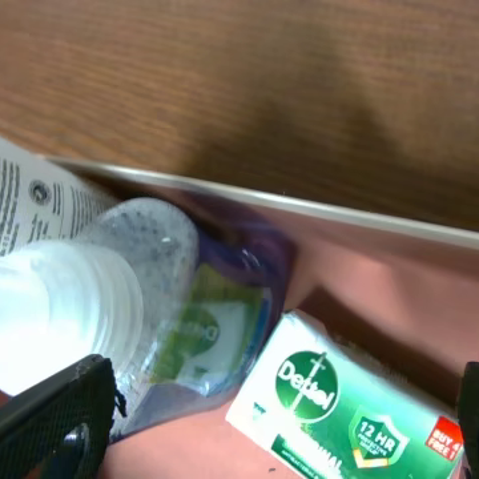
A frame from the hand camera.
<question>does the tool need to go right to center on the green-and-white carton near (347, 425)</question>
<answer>yes</answer>
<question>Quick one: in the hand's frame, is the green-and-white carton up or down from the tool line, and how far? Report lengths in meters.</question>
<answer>0.065 metres down</answer>
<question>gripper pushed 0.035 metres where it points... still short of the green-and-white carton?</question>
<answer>yes</answer>
